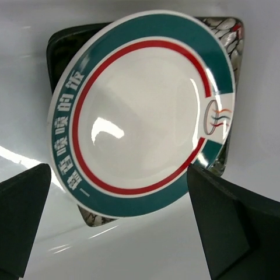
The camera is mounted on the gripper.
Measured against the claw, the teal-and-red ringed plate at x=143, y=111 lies right.
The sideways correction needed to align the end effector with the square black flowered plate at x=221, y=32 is 9.6 centimetres to the right.
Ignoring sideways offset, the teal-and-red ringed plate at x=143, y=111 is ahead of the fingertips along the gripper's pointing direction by 8.6 centimetres.
